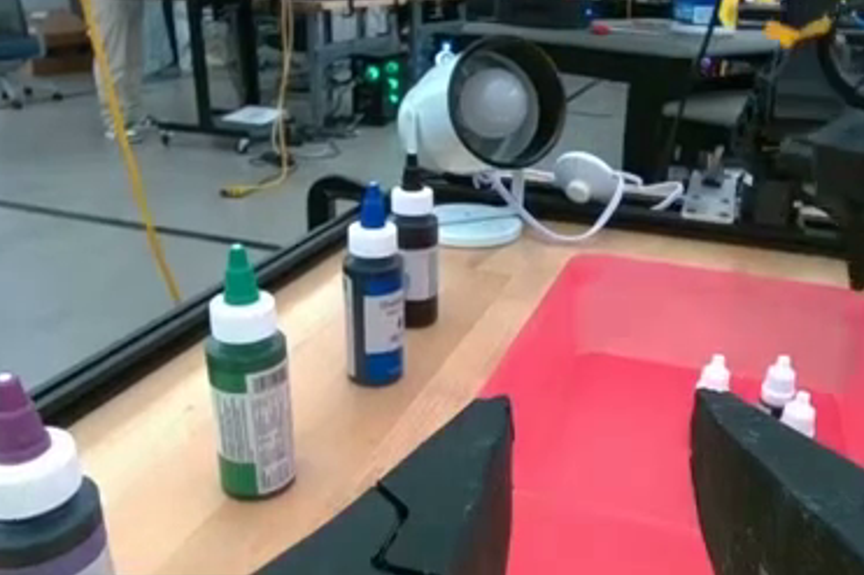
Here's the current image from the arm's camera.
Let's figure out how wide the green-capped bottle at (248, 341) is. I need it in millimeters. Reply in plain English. Side to side, the width of the green-capped bottle at (248, 341) is about 32 millimeters.
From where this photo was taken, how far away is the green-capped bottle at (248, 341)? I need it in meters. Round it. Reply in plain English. In camera coordinates, the green-capped bottle at (248, 341) has a depth of 0.32 meters.
